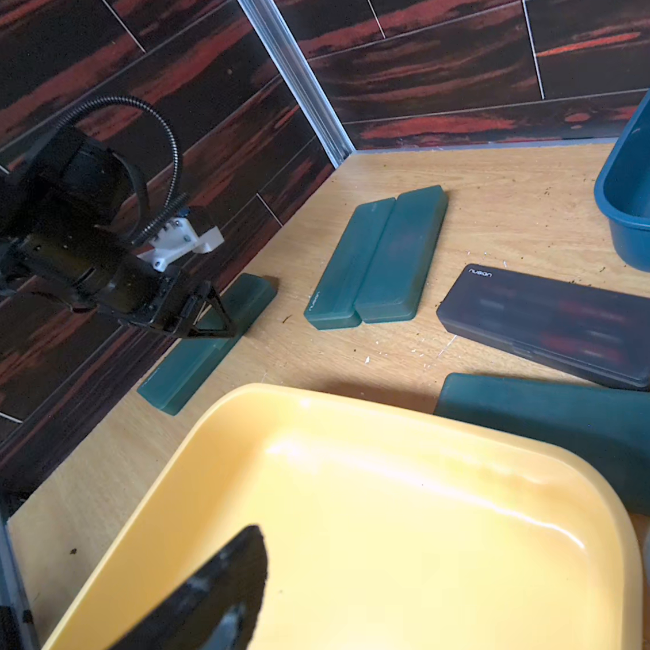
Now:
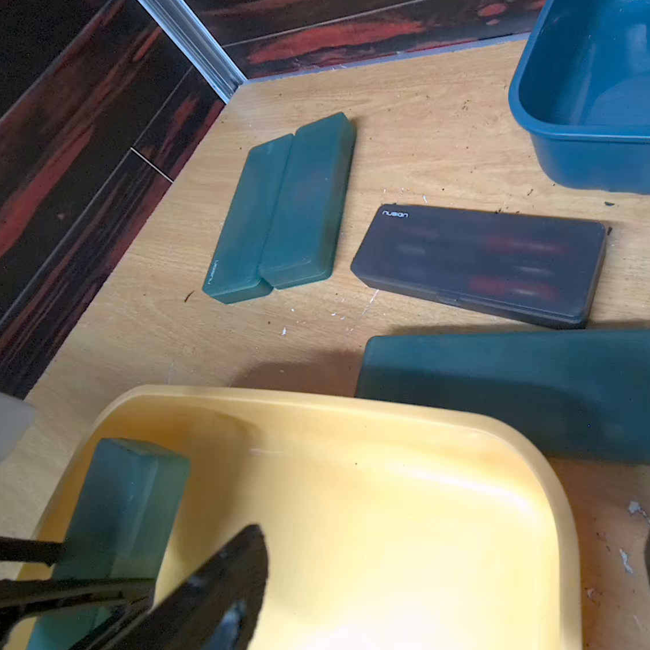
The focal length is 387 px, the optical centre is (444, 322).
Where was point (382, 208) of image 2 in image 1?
[468, 266]
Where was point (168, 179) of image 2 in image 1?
[278, 221]
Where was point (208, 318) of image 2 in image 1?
[301, 339]
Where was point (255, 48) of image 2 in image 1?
[368, 127]
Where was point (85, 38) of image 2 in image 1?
[244, 110]
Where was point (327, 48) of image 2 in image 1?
[429, 132]
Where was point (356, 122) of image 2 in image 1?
[448, 194]
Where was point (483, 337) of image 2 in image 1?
[552, 387]
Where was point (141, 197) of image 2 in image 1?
[255, 233]
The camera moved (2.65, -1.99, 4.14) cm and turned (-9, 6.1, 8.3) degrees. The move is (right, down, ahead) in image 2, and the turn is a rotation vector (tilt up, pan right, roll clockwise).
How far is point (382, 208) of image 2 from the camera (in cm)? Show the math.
In image 1: (468, 266)
Lens distortion: small, but non-square pixels can throw off triangulation
Depth: about 34.5 cm
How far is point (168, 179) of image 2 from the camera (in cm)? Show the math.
In image 1: (278, 221)
Lens distortion: small, but non-square pixels can throw off triangulation
Depth: about 64.5 cm
